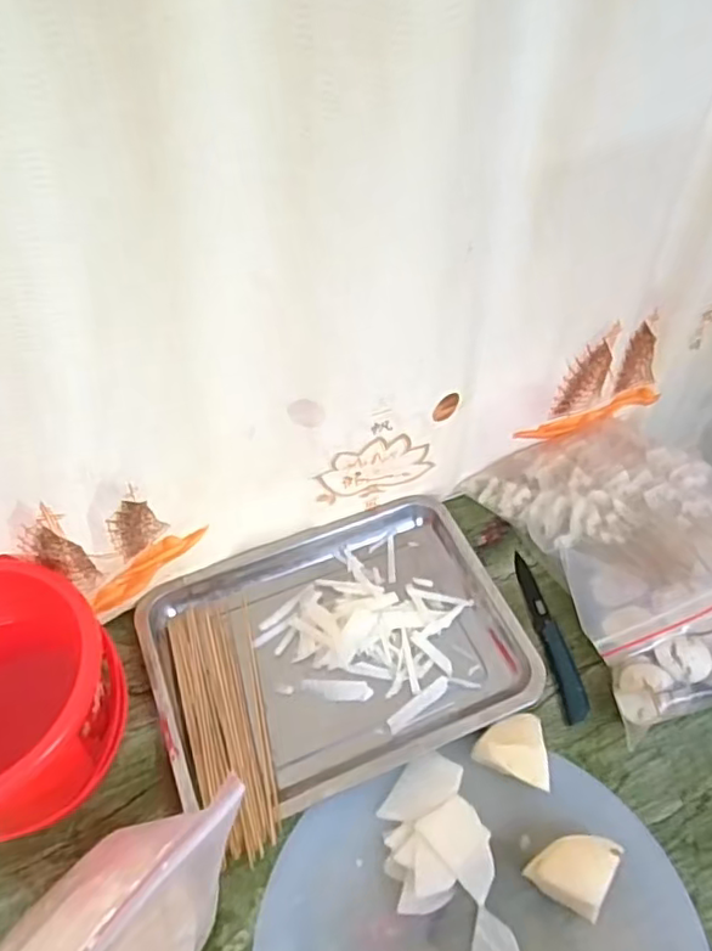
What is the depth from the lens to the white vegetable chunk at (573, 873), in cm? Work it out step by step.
Edge pixels: (524, 867), (600, 911)
True size across the view ≈ 7.1 cm
Size in the image = √((600 - 524)² + (911 - 867)²) = 88 px
Focal length ≈ 700 px
Distance = focal length × true size / size in the image = 700 × 7.1 / 88 = 56.5 cm
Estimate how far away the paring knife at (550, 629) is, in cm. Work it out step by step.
Edge pixels: (518, 553), (576, 724)
True size across the view ≈ 18.5 cm
Size in the image = √((576 - 518)² + (724 - 553)²) = 181 px
Distance = focal length × true size / size in the image = 700 × 18.5 / 181 = 71.5 cm
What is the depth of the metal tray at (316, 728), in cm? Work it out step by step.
Edge pixels: (163, 742), (510, 607)
True size across the view ≈ 37.4 cm
Size in the image = √((510 - 163)² + (742 - 607)²) = 372 px
Distance = focal length × true size / size in the image = 700 × 37.4 / 372 = 70.4 cm
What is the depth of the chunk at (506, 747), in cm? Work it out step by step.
Edge pixels: (530, 713), (530, 786)
True size across the view ≈ 6.5 cm
Size in the image = 786 - 713 = 73 px
Distance = focal length × true size / size in the image = 700 × 6.5 / 73 = 62.3 cm
